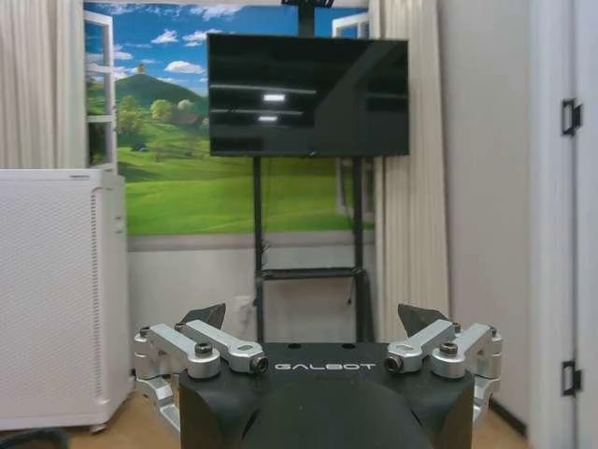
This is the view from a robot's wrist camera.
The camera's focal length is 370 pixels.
The z-distance from the camera to point (357, 303) is 1.9 metres.
The camera sees point (199, 215) at a depth of 2.0 metres.
Out of point (91, 353) and point (259, 292), the one further from the camera is point (259, 292).
Comparing point (140, 305) with point (475, 92), the object at greater depth is point (140, 305).
The segment joining point (259, 292) and point (140, 305) has a length of 0.7 metres.
The depth at point (282, 50) is 1.7 metres.
